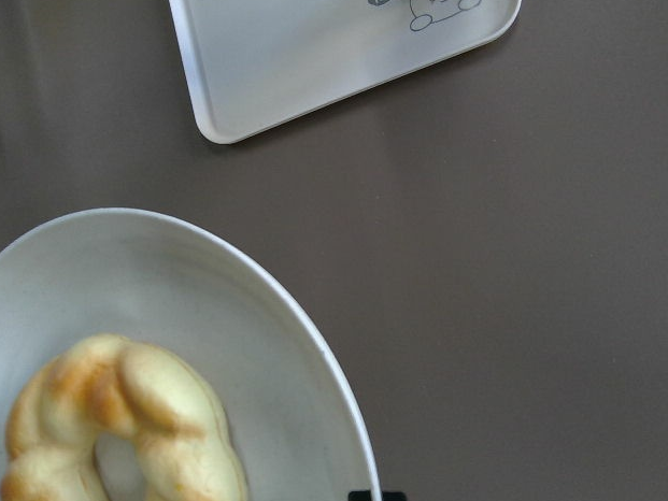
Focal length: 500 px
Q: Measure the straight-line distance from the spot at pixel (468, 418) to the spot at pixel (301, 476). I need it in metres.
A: 0.262 m.
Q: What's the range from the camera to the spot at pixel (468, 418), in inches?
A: 15.6 in.
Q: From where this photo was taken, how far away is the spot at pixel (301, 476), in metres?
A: 0.170 m.
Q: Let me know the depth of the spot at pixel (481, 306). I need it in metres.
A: 0.396 m.
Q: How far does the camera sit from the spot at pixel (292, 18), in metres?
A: 0.456 m.
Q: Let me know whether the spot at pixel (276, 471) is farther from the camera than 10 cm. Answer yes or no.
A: Yes.
